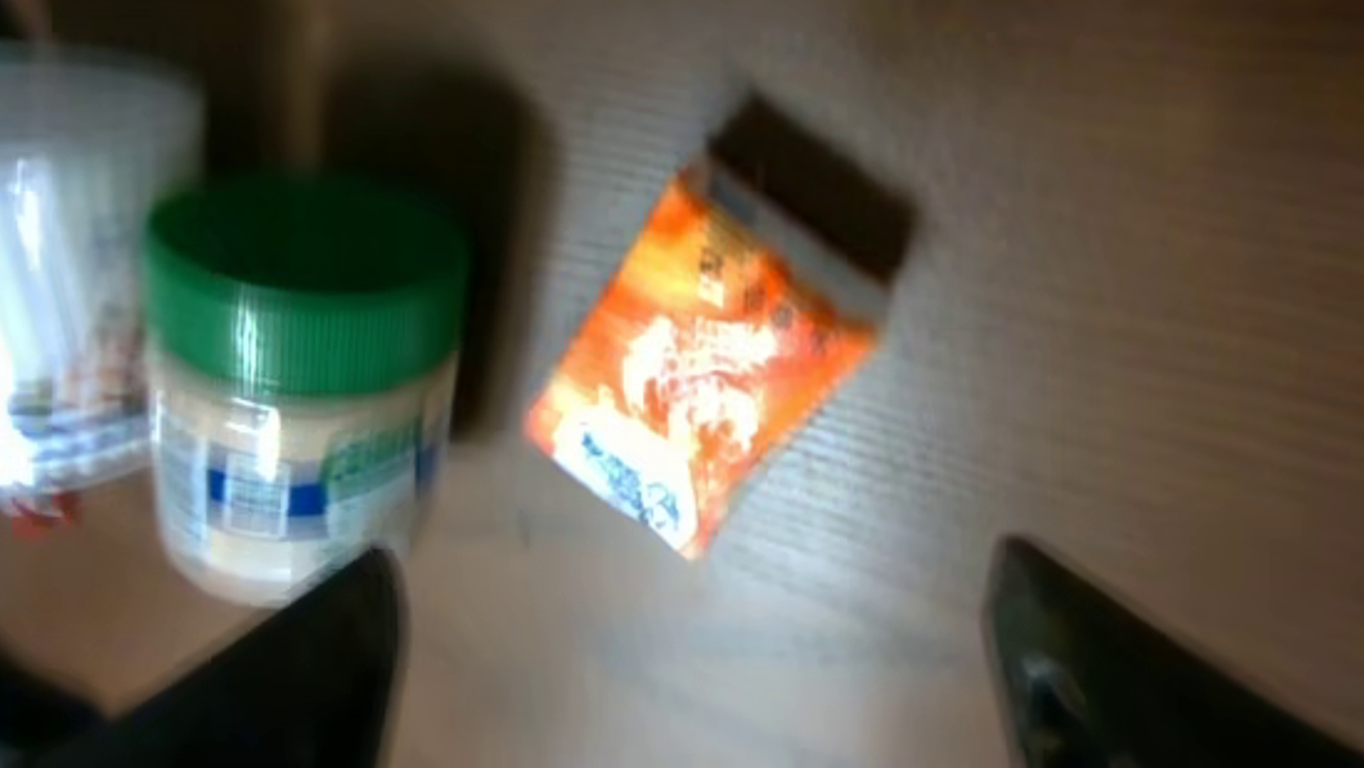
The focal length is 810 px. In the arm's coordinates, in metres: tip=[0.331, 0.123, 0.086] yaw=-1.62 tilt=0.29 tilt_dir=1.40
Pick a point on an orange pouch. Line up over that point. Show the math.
Orange pouch: at (729, 329)
Spot straight below the gripper: (782, 372)
Error right in the picture ~ -0.010 m
Error up in the picture ~ 0.007 m
Picture right, in the arm's axes = (cos(yaw), sin(yaw)) = (cos(-1.62), sin(-1.62)) = (-0.049, -0.999)
Picture up, in the arm's axes = (-sin(yaw), cos(yaw)) = (0.999, -0.049)
Move = error right * picture right + error up * picture up = -0.010 * (-0.049, -0.999) + 0.007 * (0.999, -0.049) = (0.007, 0.010) m
Target = tip + move = (0.331, 0.123) + (0.007, 0.010) = (0.338, 0.133) m
Distance to move = sqrt(0.007**2 + 0.010**2) = 0.012 m
Lined up before the move (within 0.02 m)? 0.012 < 0.02, so yes
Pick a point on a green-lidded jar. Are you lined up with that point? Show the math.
Green-lidded jar: at (304, 269)
Spot straight below the gripper: (782, 372)
Error right in the picture ~ -0.093 m
Error up in the picture ~ 0.016 m
Picture right, in the arm's axes = (cos(yaw), sin(yaw)) = (cos(-1.62), sin(-1.62)) = (-0.049, -0.999)
Picture up, in the arm's axes = (-sin(yaw), cos(yaw)) = (0.999, -0.049)
Move = error right * picture right + error up * picture up = -0.093 * (-0.049, -0.999) + 0.016 * (0.999, -0.049) = (0.021, 0.092) m
Target = tip + move = (0.331, 0.123) + (0.021, 0.092) = (0.352, 0.215) m
Distance to move = sqrt(0.021**2 + 0.092**2) = 0.094 m
Lined up (within 0.02 m)? 0.094 >= 0.02, so no
